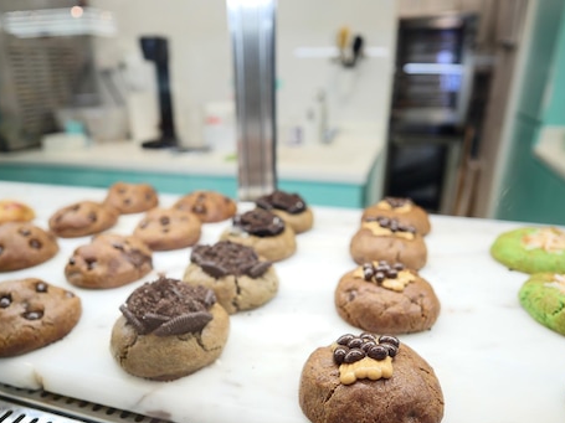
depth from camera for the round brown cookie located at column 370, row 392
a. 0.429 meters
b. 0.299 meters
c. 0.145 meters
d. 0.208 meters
b.
